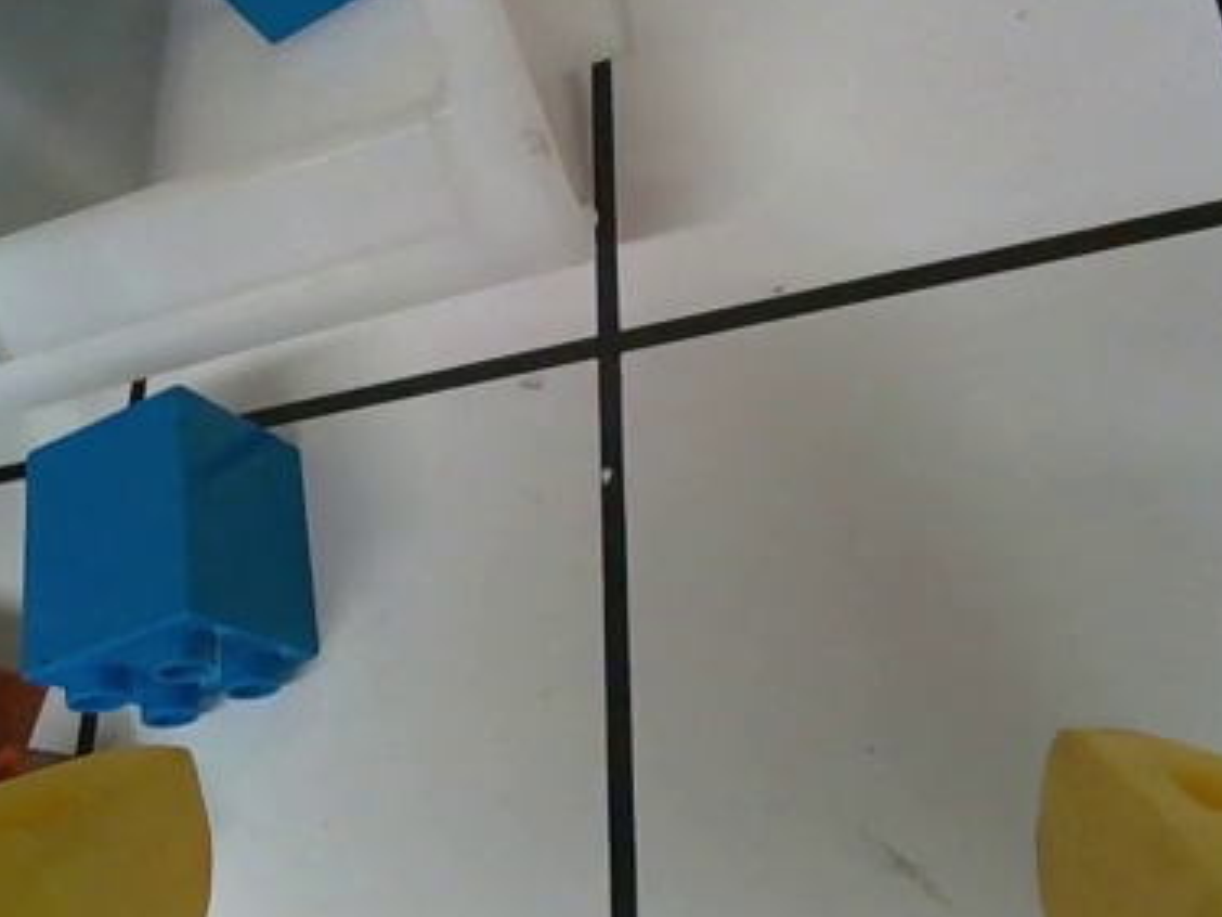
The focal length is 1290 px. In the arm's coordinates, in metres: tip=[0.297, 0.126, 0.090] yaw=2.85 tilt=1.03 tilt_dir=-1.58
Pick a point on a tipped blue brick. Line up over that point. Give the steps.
Tipped blue brick: pixel (167, 551)
Where the gripper would land: (889, 903)
Gap right in the image ≈ -0.091 m
Gap up in the image ≈ 0.049 m
Image right, in the arm's axes = (cos(yaw), sin(yaw)) = (cos(2.85), sin(2.85)) = (-0.958, 0.287)
Image up, in the arm's axes = (-sin(yaw), cos(yaw)) = (-0.287, -0.958)
Move = gap right × image right + gap up × image up = -0.091 × (-0.958, 0.287) + 0.049 × (-0.287, -0.958) = (0.073, -0.073) m
Target = tip + move = (0.297, 0.126) + (0.073, -0.073) = (0.370, 0.053) m
Length of the move = √(0.073² + (-0.073)²) = 0.103 m
Lined up before the move (within 0.02 m)? 0.103 ≥ 0.02, so no
